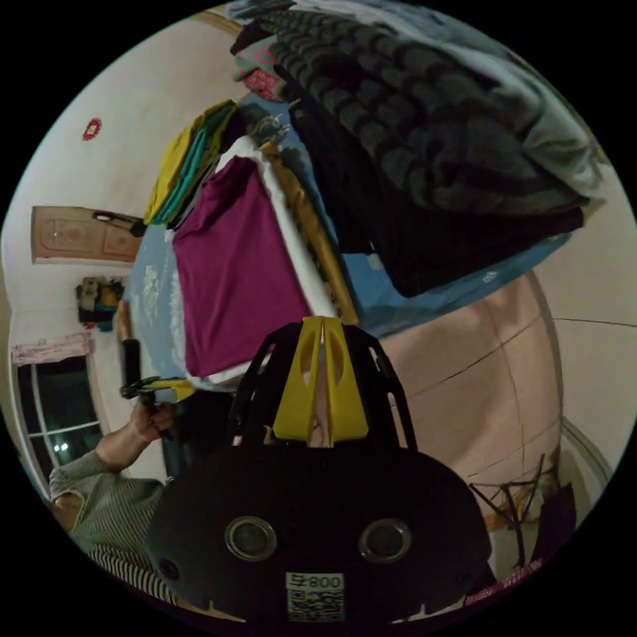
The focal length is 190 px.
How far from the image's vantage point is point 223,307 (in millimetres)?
330

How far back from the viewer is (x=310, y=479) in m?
0.043
